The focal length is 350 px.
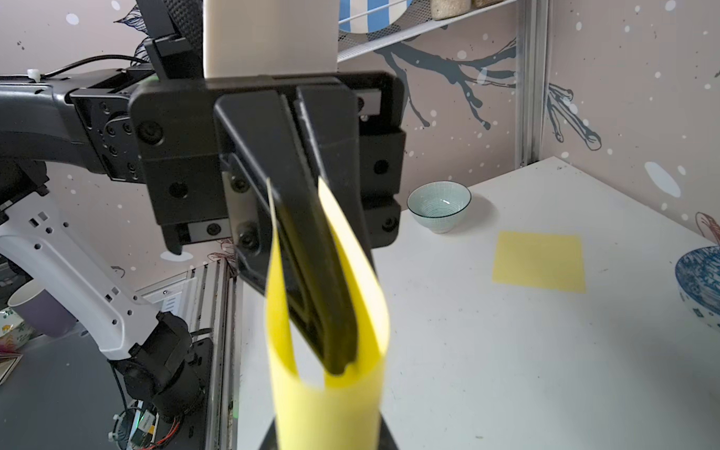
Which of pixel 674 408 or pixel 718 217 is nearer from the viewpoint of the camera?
pixel 674 408

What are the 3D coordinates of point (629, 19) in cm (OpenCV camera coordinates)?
(40.4, -29.0, 57.4)

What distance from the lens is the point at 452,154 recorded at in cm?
82.0

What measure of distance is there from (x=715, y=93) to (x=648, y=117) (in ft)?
0.30

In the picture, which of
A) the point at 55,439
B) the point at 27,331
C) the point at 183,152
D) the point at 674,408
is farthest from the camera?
the point at 27,331

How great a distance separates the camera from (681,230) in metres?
0.58

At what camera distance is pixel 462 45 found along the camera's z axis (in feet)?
2.33

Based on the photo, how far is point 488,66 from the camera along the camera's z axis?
2.450 feet

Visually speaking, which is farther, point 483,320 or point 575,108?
point 575,108

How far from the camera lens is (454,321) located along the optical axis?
53.1 cm

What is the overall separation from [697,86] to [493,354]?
1.436ft

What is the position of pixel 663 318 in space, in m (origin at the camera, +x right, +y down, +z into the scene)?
(0.369, 0.107, 0.476)

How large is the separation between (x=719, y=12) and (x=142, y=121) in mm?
661

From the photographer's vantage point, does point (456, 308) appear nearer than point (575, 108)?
Yes

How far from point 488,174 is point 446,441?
1.999 feet

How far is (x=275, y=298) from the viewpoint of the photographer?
0.06 metres

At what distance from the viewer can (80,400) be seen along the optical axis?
543mm

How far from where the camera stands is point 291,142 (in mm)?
100

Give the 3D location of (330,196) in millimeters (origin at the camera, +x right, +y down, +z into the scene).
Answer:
(-8, -7, 91)

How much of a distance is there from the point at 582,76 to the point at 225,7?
2.450 ft

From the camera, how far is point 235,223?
122 mm

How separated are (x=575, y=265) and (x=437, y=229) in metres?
0.21

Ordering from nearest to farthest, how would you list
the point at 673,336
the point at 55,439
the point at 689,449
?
the point at 689,449, the point at 673,336, the point at 55,439
